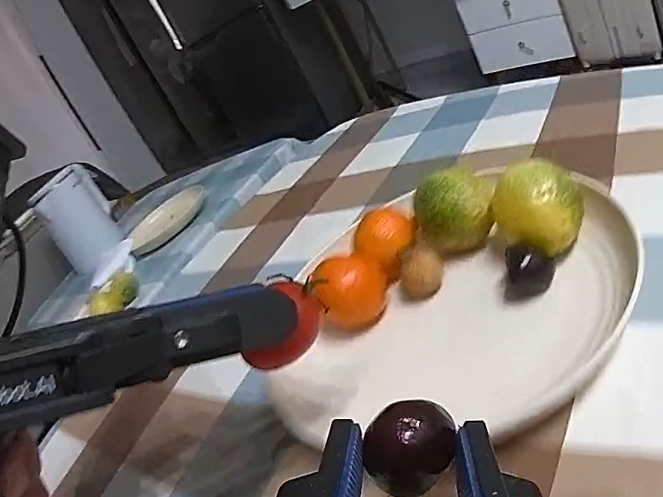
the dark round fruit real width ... 0.020 m
